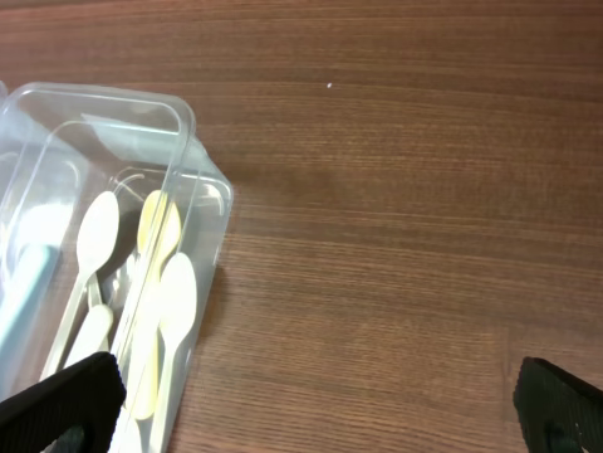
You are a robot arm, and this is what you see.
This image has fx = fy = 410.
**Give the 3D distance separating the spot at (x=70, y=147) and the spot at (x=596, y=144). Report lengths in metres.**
0.376 metres

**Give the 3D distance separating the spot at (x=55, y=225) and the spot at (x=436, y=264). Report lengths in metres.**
0.299 metres

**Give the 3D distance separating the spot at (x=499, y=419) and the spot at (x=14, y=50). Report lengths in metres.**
0.529 metres

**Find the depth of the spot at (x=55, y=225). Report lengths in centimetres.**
33.8 centimetres

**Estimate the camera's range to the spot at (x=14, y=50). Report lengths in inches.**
16.3 inches

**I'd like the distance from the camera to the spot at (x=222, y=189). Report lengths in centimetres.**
31.6 centimetres

